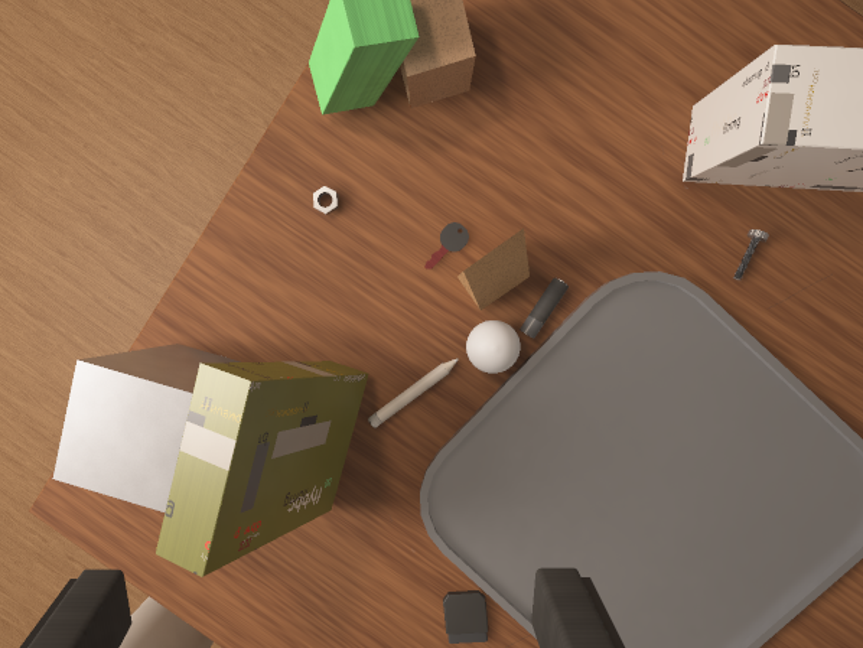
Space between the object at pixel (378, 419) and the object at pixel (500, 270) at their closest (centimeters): 4.4
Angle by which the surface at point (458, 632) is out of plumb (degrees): 84
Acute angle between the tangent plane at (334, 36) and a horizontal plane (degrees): 70
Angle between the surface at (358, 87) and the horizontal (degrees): 90
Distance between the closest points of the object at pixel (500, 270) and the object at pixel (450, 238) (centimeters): 1.6
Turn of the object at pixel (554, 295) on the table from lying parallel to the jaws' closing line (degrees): 58
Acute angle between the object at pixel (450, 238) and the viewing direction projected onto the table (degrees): 46
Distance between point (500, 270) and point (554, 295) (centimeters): 6.7
